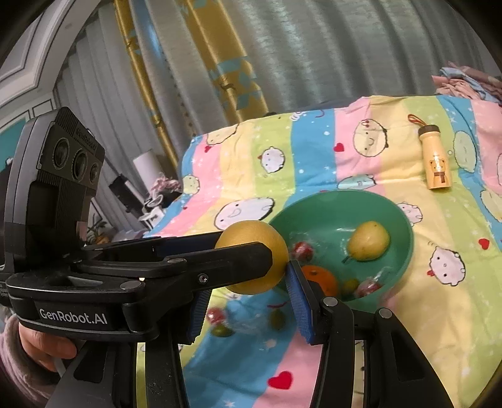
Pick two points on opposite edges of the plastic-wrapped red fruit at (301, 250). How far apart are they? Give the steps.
True size ≈ 3.5 cm
Opposite edges: (293, 246), (312, 257)
Size in the image = √((312 - 293)² + (257 - 246)²) = 22 px
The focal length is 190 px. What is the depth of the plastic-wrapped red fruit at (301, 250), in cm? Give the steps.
Distance from the camera = focal length · true size / size in the image = 190 · 3.5 / 22 = 30.2 cm
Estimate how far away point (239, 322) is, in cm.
24.6
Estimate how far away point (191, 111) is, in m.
0.960
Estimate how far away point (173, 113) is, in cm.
96.1
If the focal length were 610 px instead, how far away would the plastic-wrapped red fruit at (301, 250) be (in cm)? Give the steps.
Distance from the camera = focal length · true size / size in the image = 610 · 3.5 / 22 = 97.0 cm
